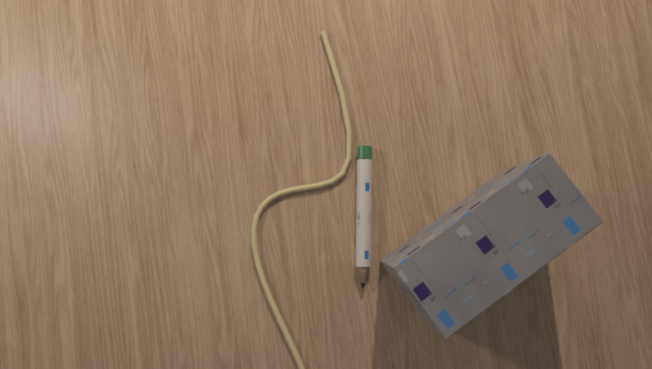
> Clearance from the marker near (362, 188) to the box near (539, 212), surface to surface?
10 mm
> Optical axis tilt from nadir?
6°
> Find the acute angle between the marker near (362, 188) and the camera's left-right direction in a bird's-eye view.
89°
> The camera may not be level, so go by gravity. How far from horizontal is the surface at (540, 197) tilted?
0°
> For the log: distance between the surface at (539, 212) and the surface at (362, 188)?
178 mm
